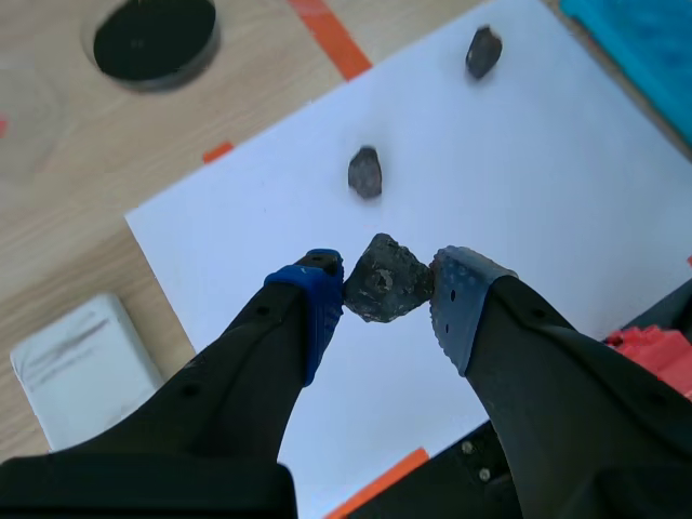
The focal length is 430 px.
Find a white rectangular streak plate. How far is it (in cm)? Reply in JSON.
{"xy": [81, 369], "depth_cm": 22.2}
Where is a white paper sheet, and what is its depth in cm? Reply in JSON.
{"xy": [541, 195], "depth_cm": 24.3}
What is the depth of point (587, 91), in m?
0.255
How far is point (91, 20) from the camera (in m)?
0.280
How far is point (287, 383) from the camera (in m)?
0.104
